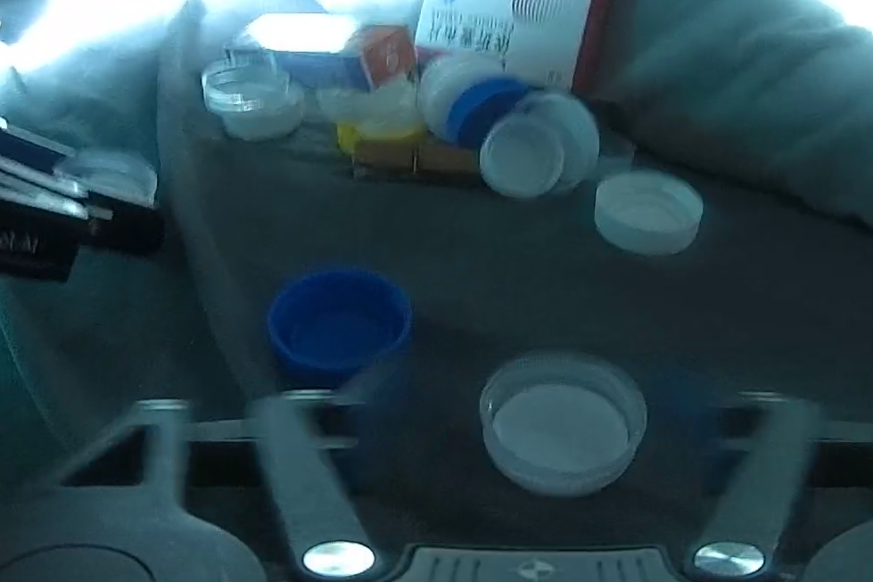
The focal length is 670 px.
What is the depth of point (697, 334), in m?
0.20
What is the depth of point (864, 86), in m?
0.25
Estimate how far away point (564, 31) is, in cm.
30.5
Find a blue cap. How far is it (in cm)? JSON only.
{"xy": [487, 99], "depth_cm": 26.7}
